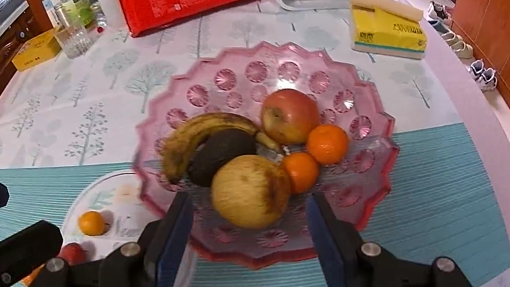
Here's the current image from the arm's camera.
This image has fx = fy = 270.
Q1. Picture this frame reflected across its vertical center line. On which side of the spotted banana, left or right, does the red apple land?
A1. left

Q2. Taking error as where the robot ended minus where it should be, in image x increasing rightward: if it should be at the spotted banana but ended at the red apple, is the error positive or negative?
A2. positive

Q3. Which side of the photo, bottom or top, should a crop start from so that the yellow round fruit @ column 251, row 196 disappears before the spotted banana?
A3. bottom

